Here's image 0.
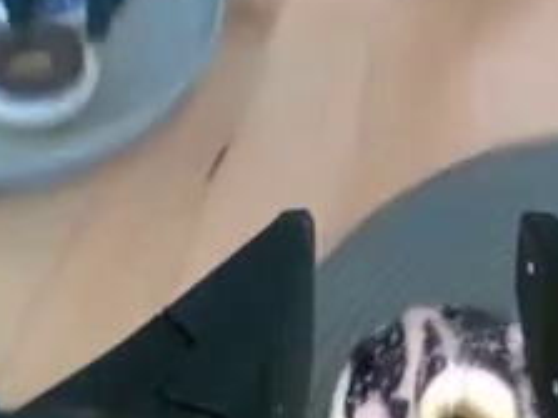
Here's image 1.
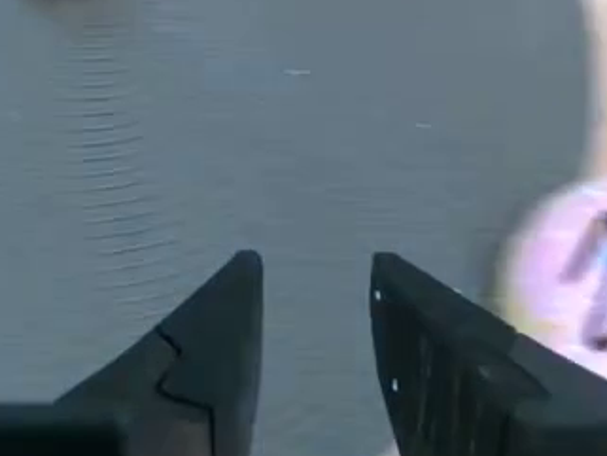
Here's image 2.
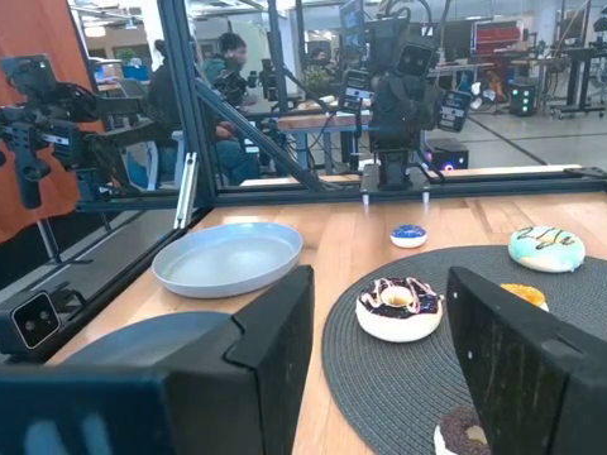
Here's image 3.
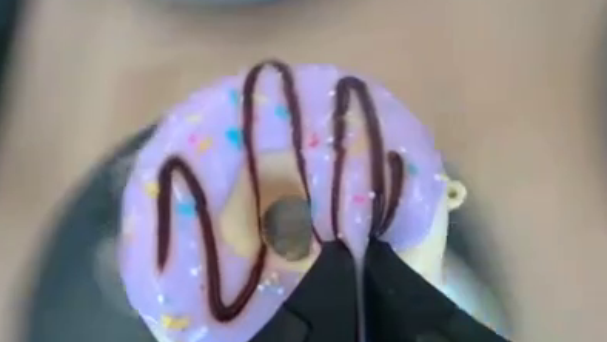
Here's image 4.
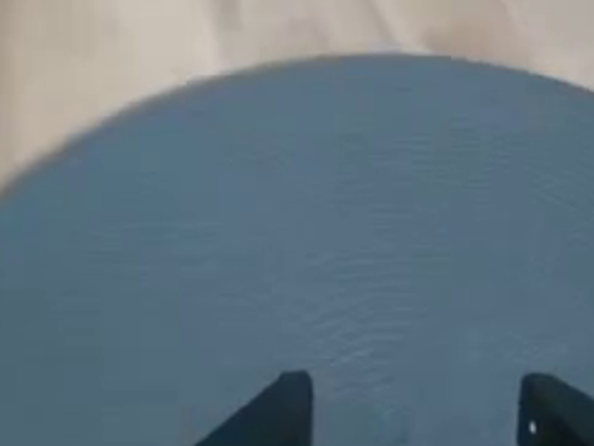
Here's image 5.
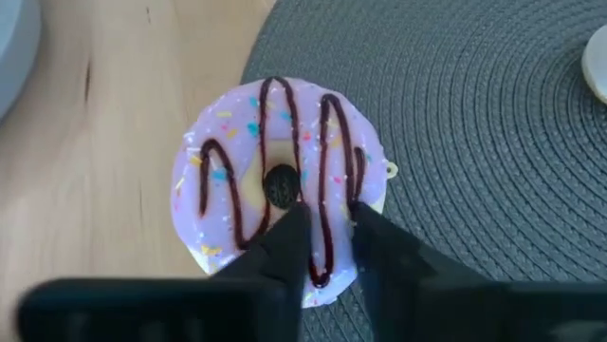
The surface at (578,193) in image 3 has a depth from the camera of 20.8 cm.
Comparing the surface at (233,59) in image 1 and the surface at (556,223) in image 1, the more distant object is the surface at (233,59) in image 1.
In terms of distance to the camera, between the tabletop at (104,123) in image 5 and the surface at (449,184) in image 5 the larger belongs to the tabletop at (104,123) in image 5.
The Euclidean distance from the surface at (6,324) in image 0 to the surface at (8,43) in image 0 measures 11.4 cm.
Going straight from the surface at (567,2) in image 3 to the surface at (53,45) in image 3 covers 25.7 cm.
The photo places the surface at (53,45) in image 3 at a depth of 26.7 cm.
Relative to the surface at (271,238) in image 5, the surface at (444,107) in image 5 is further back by 6.0 cm.
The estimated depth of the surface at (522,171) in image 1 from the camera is 21.4 cm.
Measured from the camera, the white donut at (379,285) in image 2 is 40.6 cm away.
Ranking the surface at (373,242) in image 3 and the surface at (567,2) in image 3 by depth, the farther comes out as the surface at (567,2) in image 3.
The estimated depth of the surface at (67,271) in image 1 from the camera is 19.0 cm.
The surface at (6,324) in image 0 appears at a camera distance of 27.7 cm.
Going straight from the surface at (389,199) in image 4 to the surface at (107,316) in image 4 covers 11.6 cm.
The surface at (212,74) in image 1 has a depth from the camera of 21.4 cm.
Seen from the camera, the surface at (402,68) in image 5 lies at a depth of 14.4 cm.
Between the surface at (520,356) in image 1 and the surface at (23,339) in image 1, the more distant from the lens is the surface at (23,339) in image 1.
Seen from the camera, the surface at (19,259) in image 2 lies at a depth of 228.9 cm.
